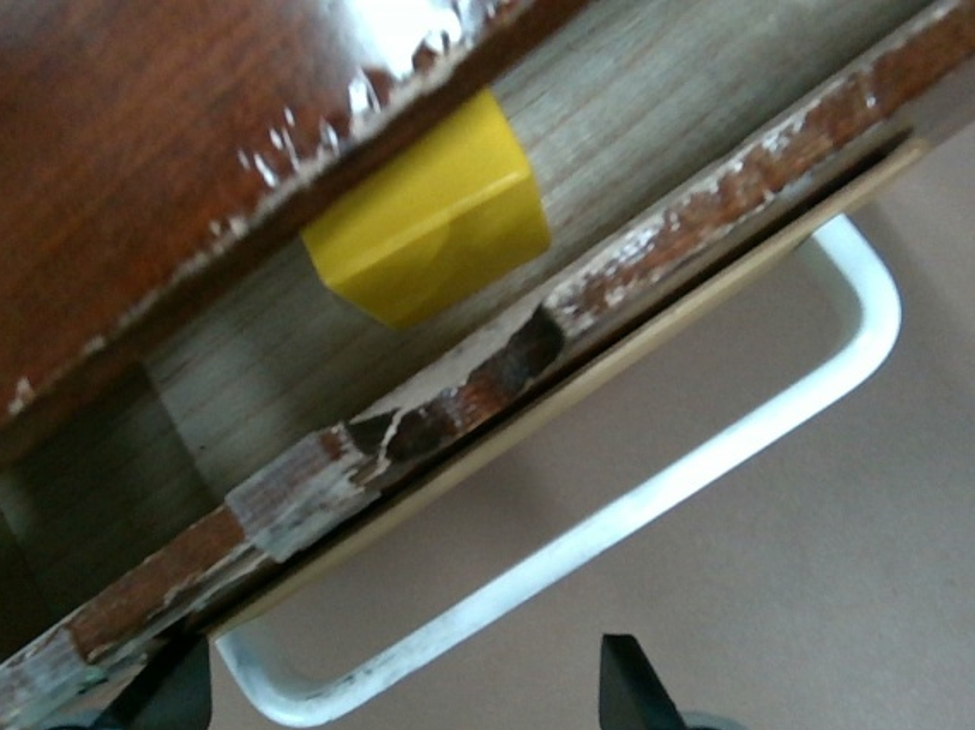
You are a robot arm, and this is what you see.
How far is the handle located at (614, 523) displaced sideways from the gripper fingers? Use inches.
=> Right: 2.0 in.
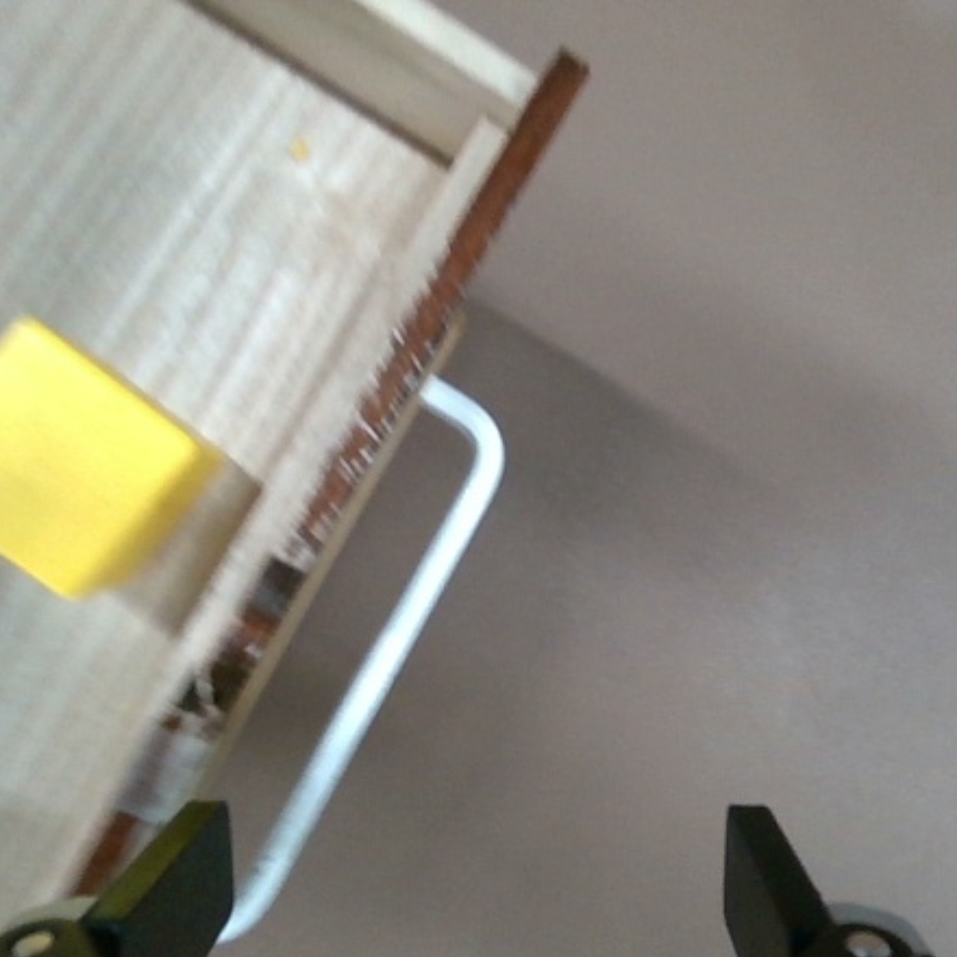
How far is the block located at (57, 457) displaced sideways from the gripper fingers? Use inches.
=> Left: 4.0 in.
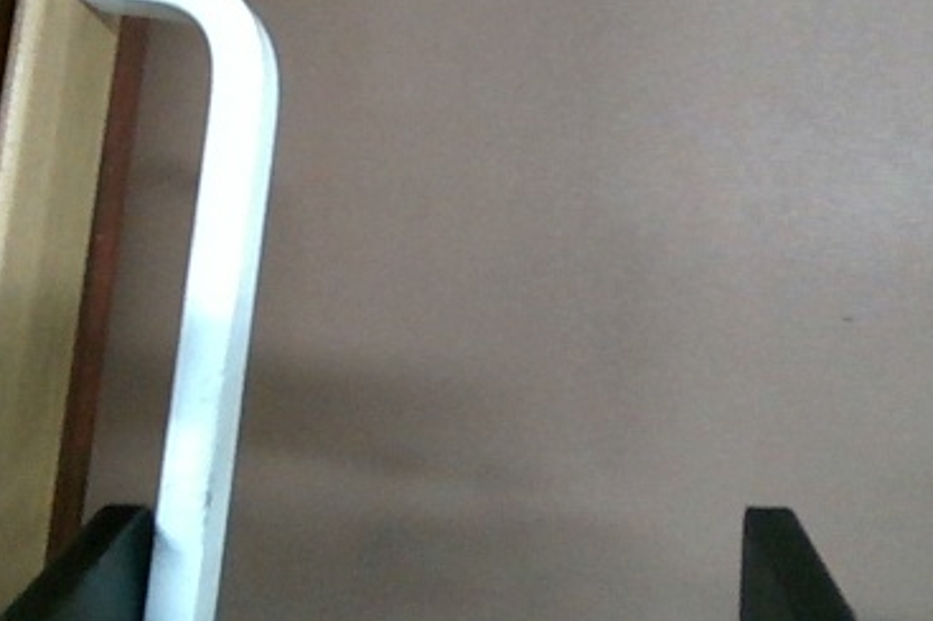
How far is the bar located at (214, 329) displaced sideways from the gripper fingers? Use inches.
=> Left: 1.3 in.
